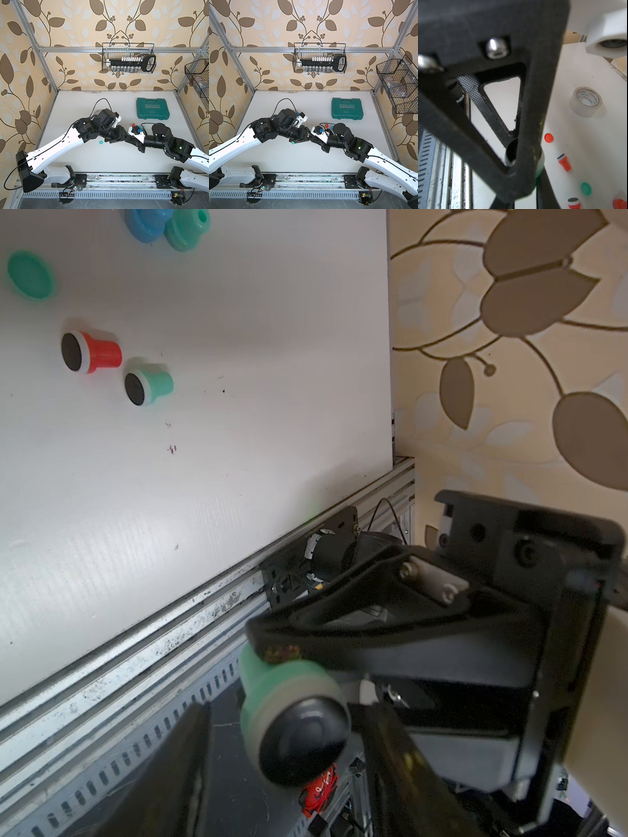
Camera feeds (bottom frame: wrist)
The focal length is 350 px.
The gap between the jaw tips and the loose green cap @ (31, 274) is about 0.297 metres.
